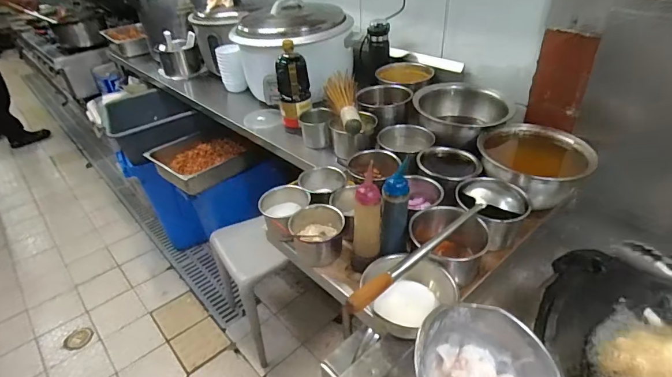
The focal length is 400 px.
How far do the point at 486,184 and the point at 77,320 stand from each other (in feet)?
6.469

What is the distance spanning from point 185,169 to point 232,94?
381 millimetres

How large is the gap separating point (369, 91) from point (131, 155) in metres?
1.244

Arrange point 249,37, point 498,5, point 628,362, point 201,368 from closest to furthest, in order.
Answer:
point 628,362
point 498,5
point 249,37
point 201,368

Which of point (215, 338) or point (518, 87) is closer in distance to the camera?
point (518, 87)

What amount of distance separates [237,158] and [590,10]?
1264mm

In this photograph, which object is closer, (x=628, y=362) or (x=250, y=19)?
(x=628, y=362)

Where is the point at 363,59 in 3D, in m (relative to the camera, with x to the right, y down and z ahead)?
(0.110, -0.522, 1.600)

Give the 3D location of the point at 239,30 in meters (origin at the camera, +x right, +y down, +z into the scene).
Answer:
(-0.337, -0.553, 1.392)

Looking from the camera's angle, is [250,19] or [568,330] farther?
[250,19]

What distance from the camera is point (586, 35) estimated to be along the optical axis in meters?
1.078

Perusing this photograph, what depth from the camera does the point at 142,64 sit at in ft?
7.799

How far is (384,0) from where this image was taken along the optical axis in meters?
1.534

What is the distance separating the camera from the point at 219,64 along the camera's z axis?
164.8 cm

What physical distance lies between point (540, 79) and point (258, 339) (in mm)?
1365

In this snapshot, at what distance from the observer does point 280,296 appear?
196.1 cm

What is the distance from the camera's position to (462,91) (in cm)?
123.1

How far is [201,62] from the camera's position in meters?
1.951

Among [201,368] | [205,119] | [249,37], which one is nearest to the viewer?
[249,37]

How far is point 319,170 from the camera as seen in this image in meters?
1.045

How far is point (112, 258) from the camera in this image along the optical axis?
2237 mm

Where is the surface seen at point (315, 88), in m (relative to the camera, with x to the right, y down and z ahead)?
(-0.075, -0.365, 1.446)

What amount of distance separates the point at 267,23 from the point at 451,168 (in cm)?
91.2
